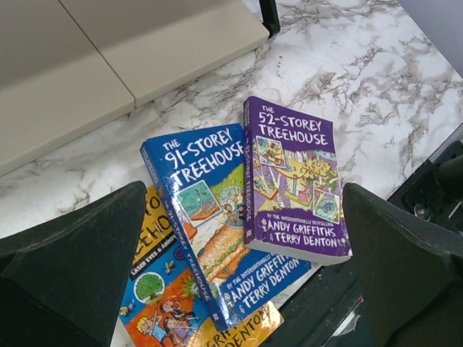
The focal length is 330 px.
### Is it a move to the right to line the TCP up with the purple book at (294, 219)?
Yep

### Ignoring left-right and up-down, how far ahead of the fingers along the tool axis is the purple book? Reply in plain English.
Estimated 9.4cm.

